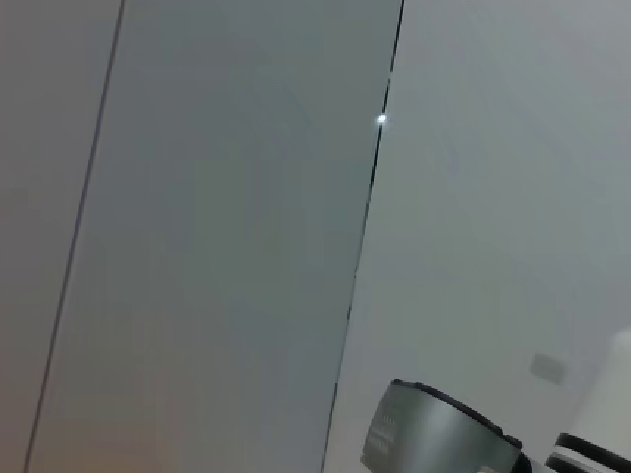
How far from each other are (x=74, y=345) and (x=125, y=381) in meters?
0.06

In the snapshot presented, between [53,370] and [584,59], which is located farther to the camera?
[584,59]

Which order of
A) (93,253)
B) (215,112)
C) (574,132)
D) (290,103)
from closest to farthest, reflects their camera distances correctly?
1. (93,253)
2. (215,112)
3. (290,103)
4. (574,132)

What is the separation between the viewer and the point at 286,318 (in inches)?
30.14

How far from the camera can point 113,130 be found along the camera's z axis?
1.802ft

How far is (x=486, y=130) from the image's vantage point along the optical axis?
855 mm

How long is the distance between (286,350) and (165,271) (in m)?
0.20

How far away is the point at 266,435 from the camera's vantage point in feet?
2.49

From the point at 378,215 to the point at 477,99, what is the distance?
14.7 cm

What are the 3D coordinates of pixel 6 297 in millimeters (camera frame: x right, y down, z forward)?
(-167, 33, 487)

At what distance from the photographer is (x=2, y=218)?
0.48m

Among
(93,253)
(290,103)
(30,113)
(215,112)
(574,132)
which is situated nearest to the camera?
(30,113)

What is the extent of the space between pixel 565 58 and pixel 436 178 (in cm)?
16.2

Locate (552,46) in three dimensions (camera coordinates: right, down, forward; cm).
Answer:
(22.1, -17.8, 84.3)

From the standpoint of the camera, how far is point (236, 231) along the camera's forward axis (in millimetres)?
682

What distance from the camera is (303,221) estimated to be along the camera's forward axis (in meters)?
0.78

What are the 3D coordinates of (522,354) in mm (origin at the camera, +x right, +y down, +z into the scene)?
(186, 106, 807)

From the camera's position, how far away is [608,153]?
806mm

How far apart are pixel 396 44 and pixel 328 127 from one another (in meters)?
0.16

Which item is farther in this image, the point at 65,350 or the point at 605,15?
the point at 605,15

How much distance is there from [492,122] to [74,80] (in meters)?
0.46

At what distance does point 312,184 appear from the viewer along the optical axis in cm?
78.3
